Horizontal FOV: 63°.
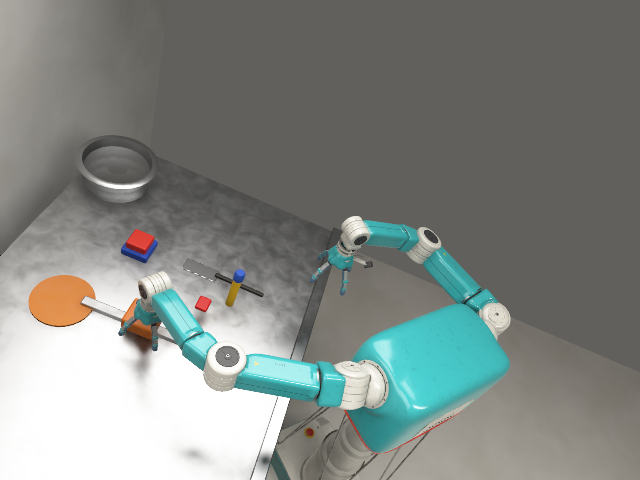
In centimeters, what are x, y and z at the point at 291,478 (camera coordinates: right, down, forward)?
(-11.5, 96.1, 211.9)

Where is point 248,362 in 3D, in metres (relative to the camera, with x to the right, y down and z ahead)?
(-0.170, 0.291, 1.251)

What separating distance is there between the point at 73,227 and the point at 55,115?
52.2 centimetres

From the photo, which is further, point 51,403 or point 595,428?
point 595,428

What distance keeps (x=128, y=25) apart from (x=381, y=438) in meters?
1.96

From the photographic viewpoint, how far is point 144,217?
6.137 feet

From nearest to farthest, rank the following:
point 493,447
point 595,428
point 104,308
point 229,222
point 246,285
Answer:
point 104,308, point 246,285, point 229,222, point 493,447, point 595,428

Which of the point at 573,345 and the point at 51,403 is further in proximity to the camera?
the point at 573,345

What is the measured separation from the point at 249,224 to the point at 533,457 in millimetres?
2059

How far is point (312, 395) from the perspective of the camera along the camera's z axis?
126.6 cm

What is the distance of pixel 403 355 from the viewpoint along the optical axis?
4.446 feet

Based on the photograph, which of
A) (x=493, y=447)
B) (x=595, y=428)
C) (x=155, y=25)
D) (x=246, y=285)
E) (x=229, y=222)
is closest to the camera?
(x=246, y=285)

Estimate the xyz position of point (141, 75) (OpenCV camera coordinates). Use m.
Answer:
(-0.894, -0.824, 2.635)

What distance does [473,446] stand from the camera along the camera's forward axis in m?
2.77

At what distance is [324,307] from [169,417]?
1.65 meters

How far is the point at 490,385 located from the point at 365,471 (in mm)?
1272

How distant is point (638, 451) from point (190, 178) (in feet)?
9.86

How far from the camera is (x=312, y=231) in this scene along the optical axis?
2.10 meters

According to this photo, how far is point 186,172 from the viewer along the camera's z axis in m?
2.08

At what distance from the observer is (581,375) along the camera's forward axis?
3.36 meters

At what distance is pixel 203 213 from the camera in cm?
197.3

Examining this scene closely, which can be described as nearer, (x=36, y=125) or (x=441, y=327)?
(x=441, y=327)

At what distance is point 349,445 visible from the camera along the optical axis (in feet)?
5.91
